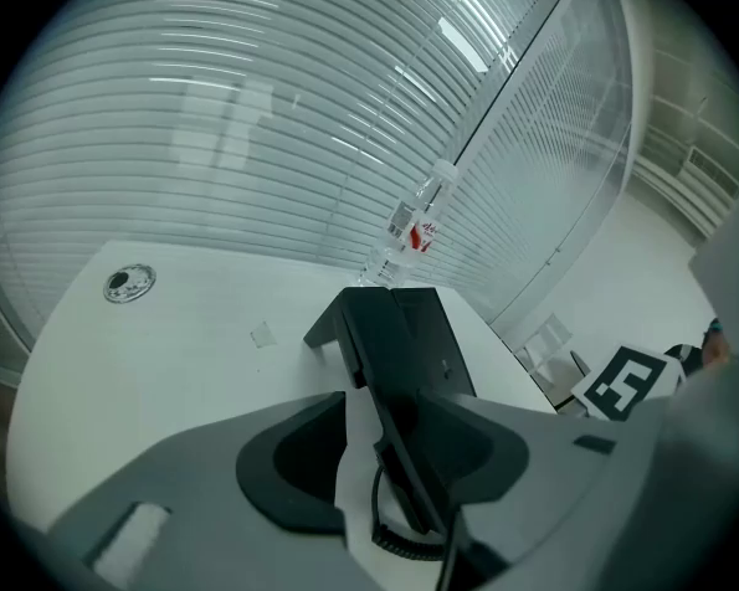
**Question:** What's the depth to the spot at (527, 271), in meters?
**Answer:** 0.839m

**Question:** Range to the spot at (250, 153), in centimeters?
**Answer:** 19.4cm

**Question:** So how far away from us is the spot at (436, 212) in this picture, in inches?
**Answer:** 8.7in

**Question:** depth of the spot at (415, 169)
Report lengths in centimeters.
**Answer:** 30.8cm

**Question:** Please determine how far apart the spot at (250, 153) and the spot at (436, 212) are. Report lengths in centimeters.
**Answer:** 26.0cm

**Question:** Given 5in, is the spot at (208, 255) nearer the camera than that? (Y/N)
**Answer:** N

